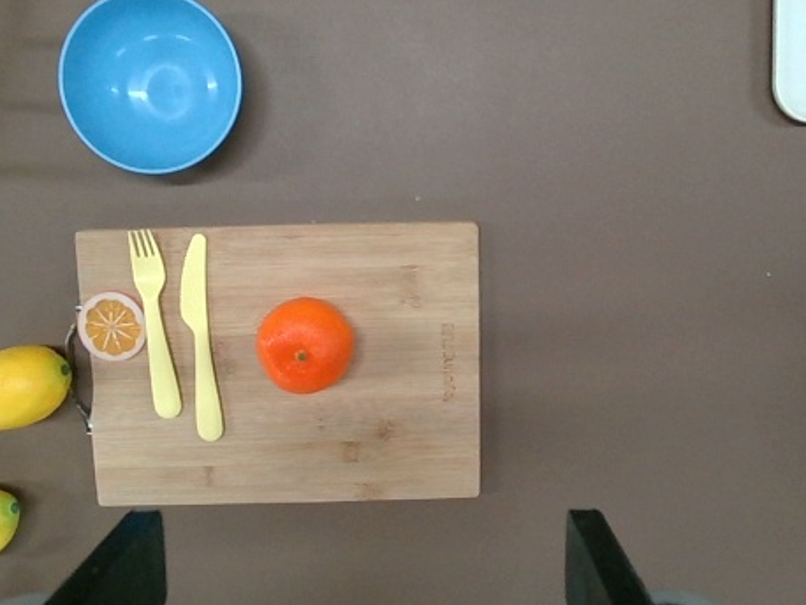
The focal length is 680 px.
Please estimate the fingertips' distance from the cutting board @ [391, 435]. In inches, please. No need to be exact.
17 inches
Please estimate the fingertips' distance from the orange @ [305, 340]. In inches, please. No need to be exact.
14 inches
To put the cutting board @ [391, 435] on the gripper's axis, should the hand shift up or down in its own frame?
down
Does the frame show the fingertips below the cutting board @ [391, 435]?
yes
